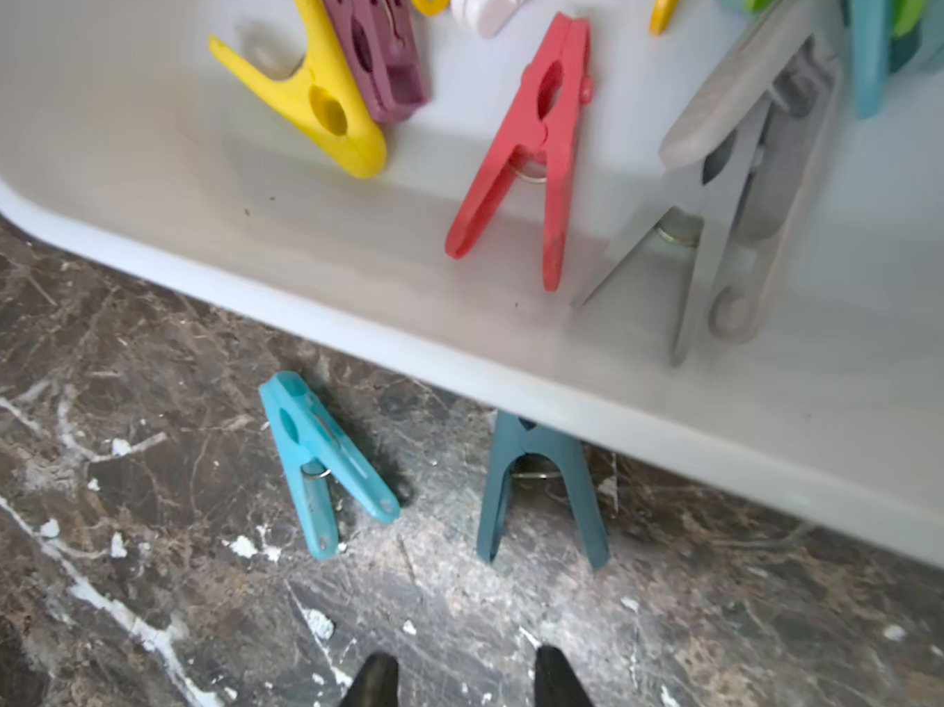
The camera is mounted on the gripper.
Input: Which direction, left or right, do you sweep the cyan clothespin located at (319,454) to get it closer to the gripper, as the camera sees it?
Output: right
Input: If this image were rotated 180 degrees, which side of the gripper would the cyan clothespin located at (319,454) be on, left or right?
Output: right
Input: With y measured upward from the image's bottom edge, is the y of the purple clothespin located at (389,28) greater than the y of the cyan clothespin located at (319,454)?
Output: yes
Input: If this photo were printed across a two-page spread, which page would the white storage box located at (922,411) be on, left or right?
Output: right
